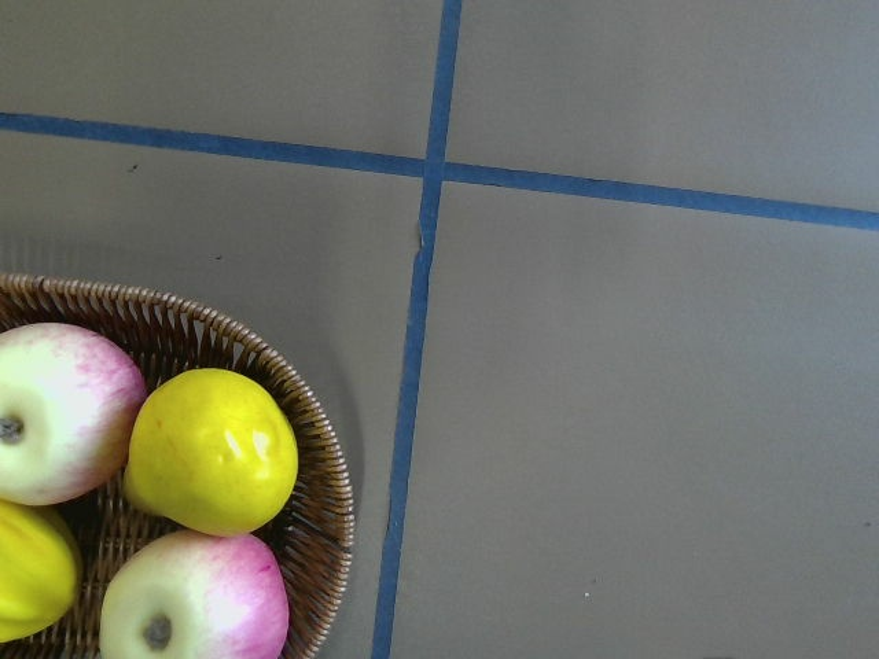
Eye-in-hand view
depth of the round yellow fruit located at [212, 467] (centimetres):
26.6
the round yellow fruit located at [212, 467] width, estimated (centimetres):
7.2
